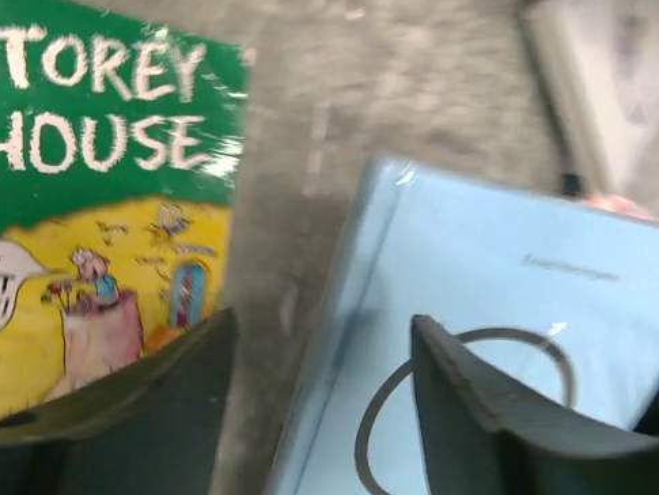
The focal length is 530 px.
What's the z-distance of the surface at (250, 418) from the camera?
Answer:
The depth is 24.5 cm.
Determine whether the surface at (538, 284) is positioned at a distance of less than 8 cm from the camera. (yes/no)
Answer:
no
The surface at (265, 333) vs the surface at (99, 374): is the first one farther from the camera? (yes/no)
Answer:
yes
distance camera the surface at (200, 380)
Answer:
Looks like 11.5 cm.
